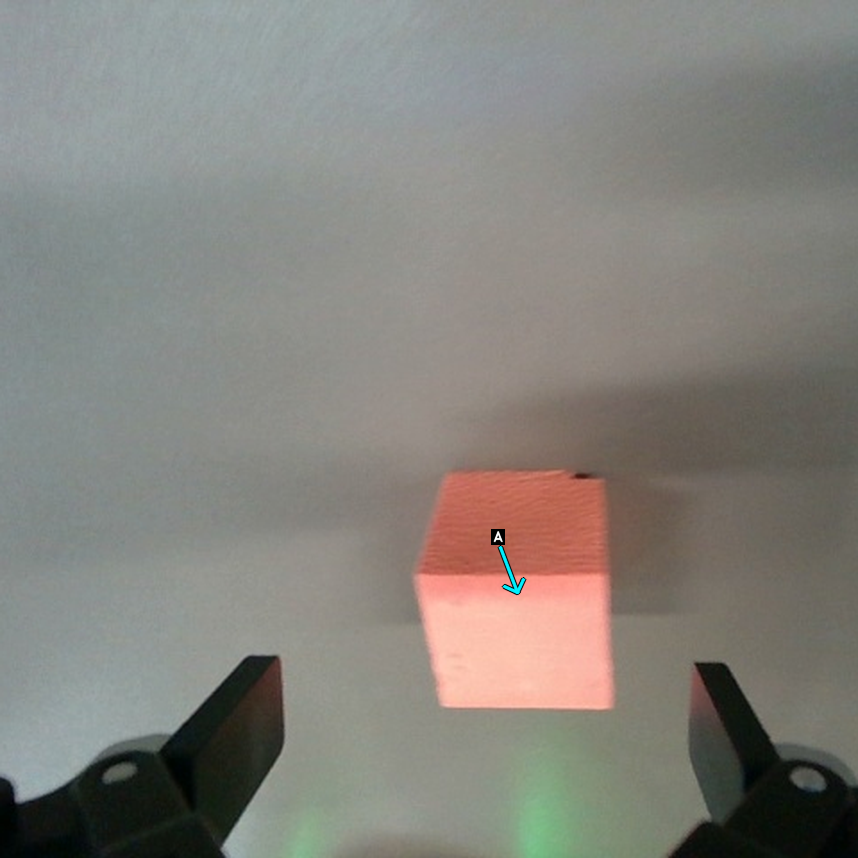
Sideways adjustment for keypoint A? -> Right 0.006 m
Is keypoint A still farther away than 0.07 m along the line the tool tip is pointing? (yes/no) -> No
